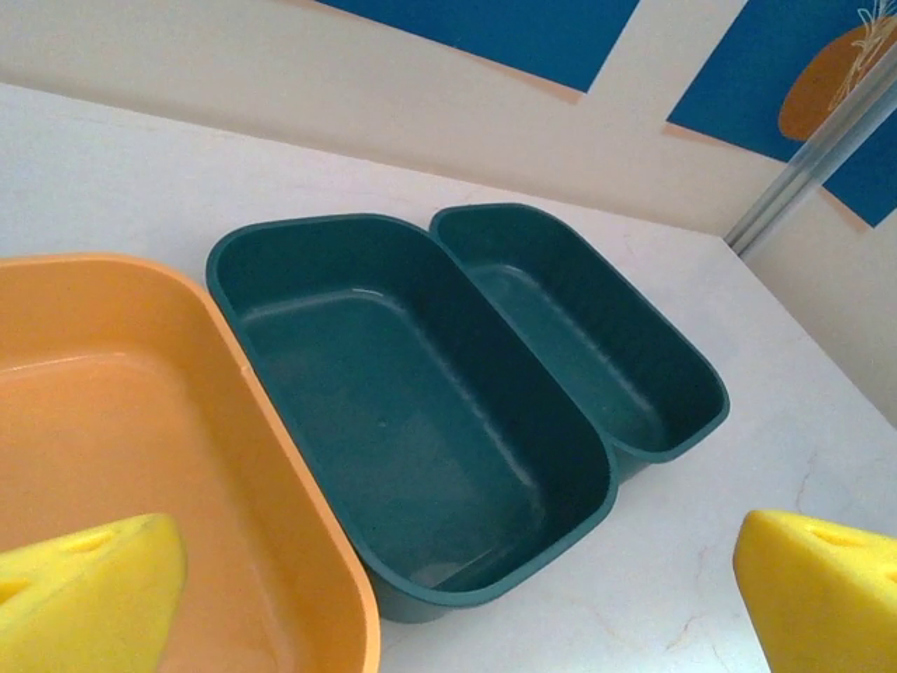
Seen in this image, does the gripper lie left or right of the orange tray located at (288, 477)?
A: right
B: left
A
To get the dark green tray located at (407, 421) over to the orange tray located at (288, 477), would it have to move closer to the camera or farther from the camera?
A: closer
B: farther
A
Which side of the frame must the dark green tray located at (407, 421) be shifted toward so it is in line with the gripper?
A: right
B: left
A
